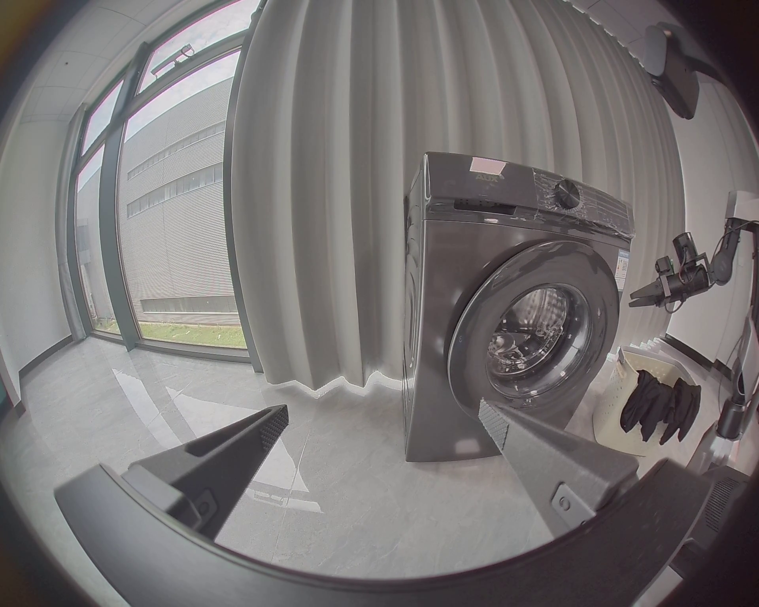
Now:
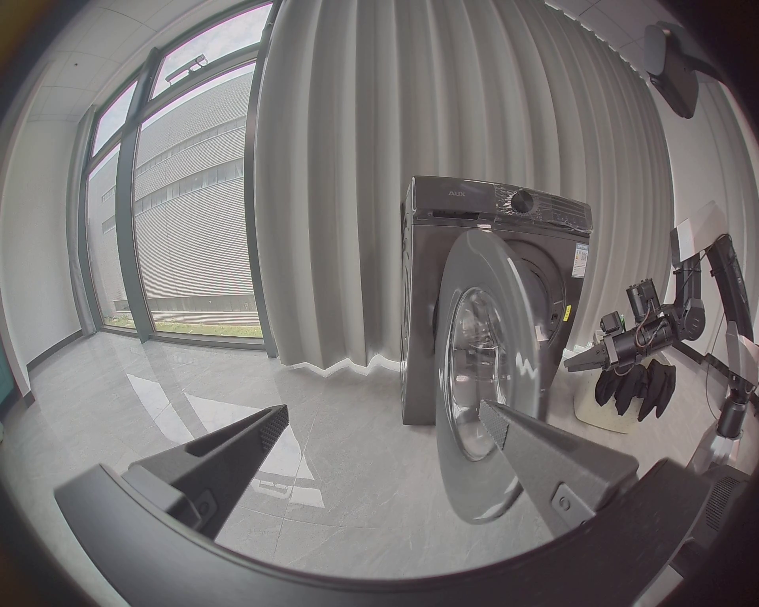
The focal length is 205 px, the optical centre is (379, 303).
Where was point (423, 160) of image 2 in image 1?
[430, 145]
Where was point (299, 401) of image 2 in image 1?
[287, 428]
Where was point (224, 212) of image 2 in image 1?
[204, 211]
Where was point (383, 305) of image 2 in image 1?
[382, 317]
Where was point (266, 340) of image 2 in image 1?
[251, 354]
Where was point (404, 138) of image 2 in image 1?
[407, 119]
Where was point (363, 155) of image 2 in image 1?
[357, 138]
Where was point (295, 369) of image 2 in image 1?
[282, 388]
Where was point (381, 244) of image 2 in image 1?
[380, 245]
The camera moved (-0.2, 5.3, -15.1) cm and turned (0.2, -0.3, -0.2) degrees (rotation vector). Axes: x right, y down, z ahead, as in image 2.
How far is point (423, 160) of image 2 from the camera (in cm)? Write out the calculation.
Same point in image 1: (430, 145)
Lens distortion: too large to triangulate
Depth ~ 79.8 cm
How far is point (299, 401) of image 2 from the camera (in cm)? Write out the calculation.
Same point in image 1: (287, 428)
Lens distortion: too large to triangulate
Depth ~ 85.1 cm
